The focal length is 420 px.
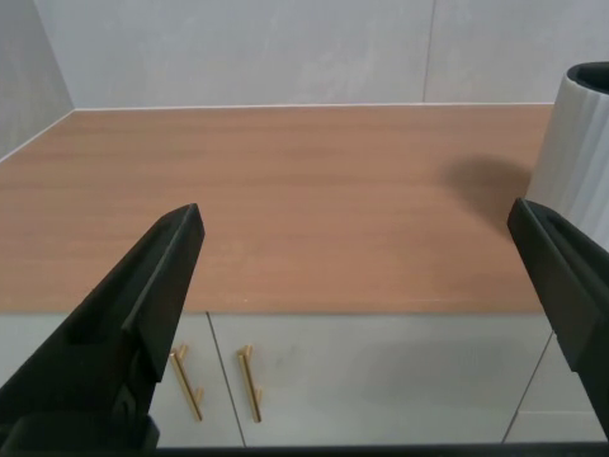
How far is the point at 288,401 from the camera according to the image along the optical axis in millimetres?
527

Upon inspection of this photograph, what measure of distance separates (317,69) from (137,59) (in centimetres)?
35.6

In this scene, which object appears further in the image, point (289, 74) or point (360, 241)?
point (289, 74)

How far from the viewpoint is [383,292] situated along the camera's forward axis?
0.39 meters

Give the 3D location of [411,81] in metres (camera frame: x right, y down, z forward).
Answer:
(0.217, -0.296, 0.818)

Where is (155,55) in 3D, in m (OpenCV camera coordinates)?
(-0.291, -0.340, 0.818)

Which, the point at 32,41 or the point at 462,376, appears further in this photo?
the point at 32,41

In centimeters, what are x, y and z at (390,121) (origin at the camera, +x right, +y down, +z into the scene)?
(16.4, -20.4, 77.5)

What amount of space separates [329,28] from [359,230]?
479 millimetres

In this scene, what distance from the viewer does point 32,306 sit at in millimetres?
416

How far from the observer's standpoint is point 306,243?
1.517ft

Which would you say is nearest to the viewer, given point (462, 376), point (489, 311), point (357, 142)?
point (489, 311)

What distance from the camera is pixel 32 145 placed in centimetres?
73.4

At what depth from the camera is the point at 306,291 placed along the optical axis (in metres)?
0.40

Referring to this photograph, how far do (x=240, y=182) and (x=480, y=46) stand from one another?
1.790 feet

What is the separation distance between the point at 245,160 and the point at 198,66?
0.988 feet

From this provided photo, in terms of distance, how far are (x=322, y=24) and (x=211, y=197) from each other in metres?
0.43

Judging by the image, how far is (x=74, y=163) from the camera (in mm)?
666

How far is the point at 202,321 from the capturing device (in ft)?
1.42

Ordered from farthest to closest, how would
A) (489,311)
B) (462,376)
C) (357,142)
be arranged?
(357,142) → (462,376) → (489,311)

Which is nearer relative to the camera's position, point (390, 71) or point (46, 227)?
point (46, 227)

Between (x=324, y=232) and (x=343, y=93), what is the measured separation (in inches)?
18.25

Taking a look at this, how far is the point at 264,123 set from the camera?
0.79 metres
